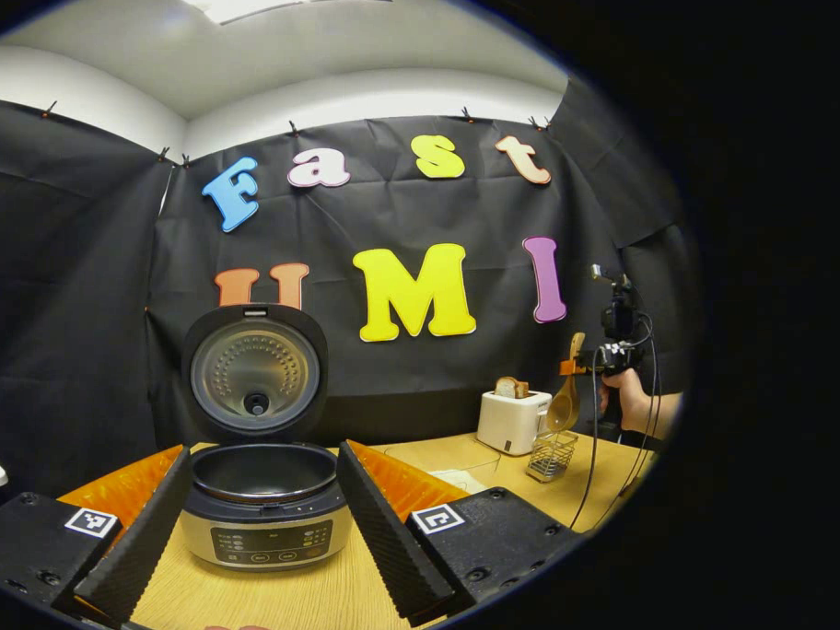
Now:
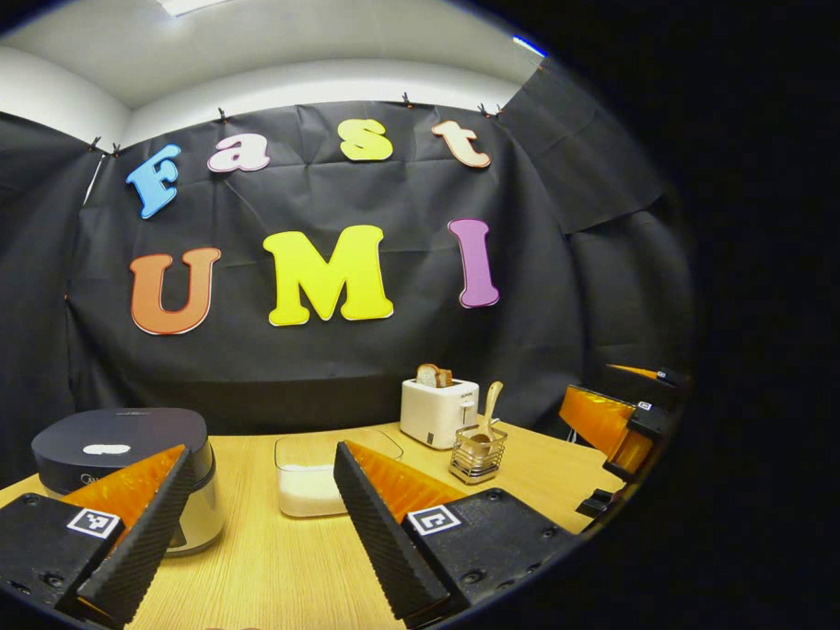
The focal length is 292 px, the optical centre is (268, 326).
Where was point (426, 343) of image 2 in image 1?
[506, 357]
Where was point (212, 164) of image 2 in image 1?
[292, 178]
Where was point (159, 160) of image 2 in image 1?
[236, 173]
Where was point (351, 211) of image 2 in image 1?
[434, 229]
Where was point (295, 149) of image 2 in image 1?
[373, 165]
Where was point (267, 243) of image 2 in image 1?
[357, 260]
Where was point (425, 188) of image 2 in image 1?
[497, 205]
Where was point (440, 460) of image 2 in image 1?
[515, 464]
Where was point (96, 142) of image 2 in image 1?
[165, 152]
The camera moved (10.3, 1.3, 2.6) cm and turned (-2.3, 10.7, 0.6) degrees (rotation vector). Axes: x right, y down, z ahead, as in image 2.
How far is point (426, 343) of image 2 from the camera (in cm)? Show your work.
Match in image 1: (506, 357)
Lens distortion: too large to triangulate
Depth by eye ≈ 66.9 cm
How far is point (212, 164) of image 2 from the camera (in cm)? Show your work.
Match in image 1: (292, 178)
Lens distortion: too large to triangulate
Depth by eye ≈ 86.2 cm
